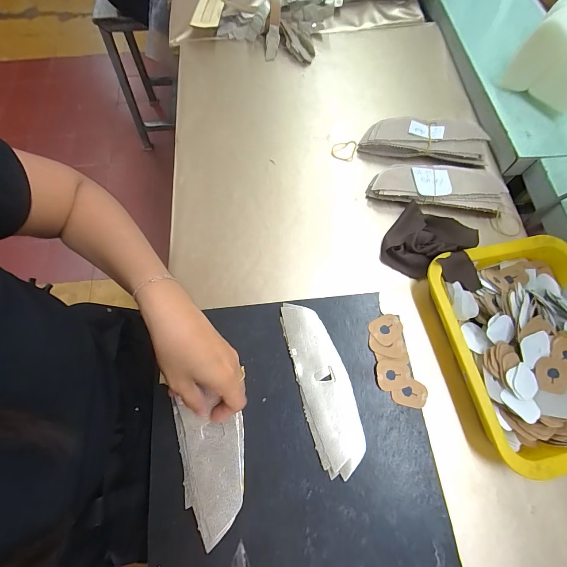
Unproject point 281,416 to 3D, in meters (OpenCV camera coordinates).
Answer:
(-0.002, 0.150, 0.333)

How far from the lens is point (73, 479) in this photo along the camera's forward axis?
0.209 metres

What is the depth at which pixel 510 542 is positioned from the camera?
31.0cm

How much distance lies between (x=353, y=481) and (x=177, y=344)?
9.25 inches

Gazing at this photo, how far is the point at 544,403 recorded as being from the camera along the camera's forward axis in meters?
0.325

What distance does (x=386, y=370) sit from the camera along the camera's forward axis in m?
0.344

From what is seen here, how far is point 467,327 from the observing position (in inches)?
14.52

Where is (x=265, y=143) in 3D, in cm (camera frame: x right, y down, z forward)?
(-3.1, -23.7, 49.9)

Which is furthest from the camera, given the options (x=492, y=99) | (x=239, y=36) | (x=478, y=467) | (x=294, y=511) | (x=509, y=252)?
(x=239, y=36)

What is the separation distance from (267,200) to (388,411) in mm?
336

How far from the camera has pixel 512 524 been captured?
0.314 metres

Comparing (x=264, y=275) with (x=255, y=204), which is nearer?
(x=264, y=275)

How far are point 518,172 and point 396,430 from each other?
1.446 ft

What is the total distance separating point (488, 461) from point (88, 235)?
19.67 inches

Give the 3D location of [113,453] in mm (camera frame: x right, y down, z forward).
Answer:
(-187, 186, 322)

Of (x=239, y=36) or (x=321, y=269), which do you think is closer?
(x=321, y=269)

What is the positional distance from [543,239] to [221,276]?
1.413 feet

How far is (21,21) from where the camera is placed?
1679 millimetres

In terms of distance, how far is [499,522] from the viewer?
1.033 feet

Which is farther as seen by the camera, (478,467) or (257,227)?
(257,227)

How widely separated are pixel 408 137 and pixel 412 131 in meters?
0.012

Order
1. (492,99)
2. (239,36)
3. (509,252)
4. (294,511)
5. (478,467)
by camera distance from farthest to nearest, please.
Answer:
(239,36) > (492,99) > (509,252) > (478,467) > (294,511)

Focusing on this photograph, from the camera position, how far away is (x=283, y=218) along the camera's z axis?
452 millimetres
